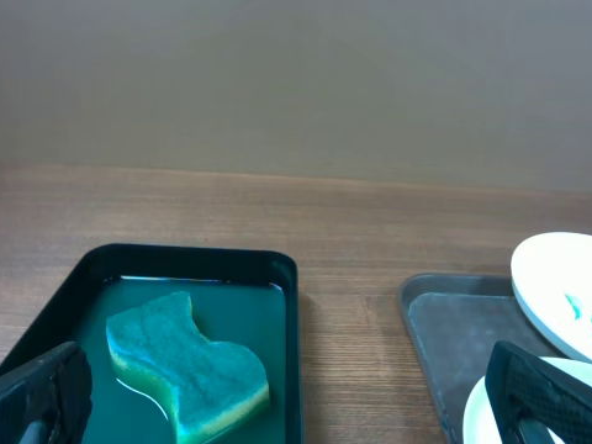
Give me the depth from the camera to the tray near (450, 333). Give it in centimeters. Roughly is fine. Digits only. 35
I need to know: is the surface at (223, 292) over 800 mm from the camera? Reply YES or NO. NO
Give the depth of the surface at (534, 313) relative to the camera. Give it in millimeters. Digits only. 336
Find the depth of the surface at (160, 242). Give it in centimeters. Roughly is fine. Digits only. 45
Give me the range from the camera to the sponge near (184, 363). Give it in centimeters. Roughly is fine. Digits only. 26
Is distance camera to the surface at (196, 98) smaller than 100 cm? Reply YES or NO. YES
